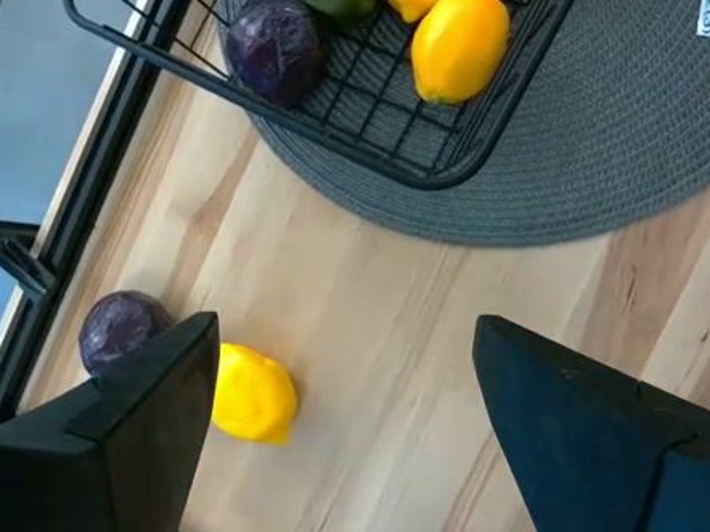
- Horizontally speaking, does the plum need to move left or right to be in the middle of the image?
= right
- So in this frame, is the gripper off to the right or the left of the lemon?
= right
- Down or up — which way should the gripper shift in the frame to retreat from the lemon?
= up
